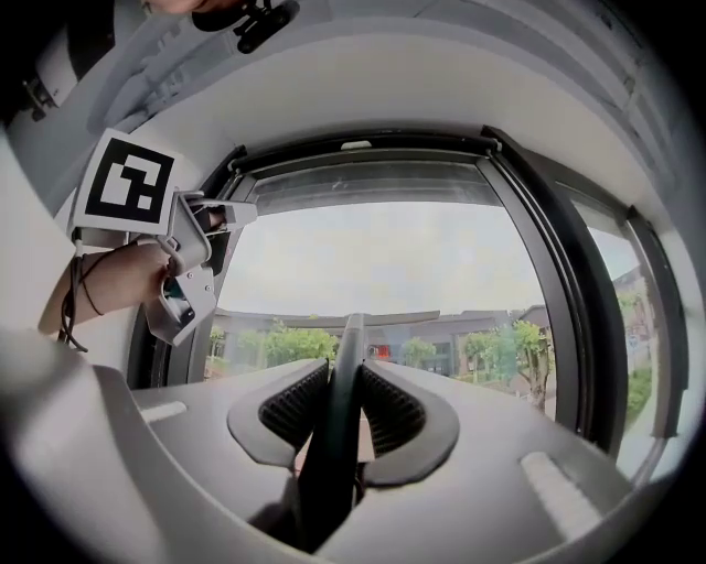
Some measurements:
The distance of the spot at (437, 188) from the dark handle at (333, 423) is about 529 millimeters.
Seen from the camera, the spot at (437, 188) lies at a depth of 403 millimeters.
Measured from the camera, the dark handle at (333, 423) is 67 millimeters away.
